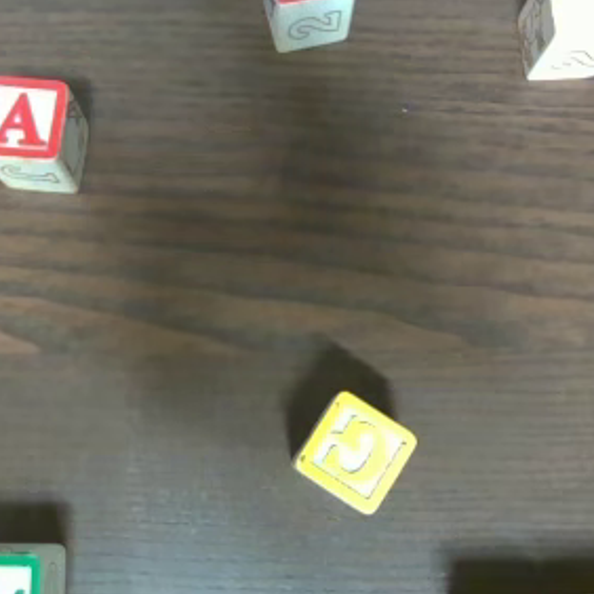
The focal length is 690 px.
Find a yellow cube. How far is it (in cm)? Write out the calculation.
Location: (354, 453)
Edges: (317, 427), (395, 478)
Size in pixels = sqrt((395 - 317)^2 + (478 - 427)^2) = 93 px
Real size: about 3.0 cm
Distance = focal length * real size / size in pixels = 690 * 3.0 / 93 = 22.3 cm
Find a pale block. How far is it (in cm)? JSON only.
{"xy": [580, 22], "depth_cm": 24.5}
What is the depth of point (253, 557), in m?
0.247
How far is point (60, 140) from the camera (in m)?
0.237
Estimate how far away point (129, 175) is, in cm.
26.8
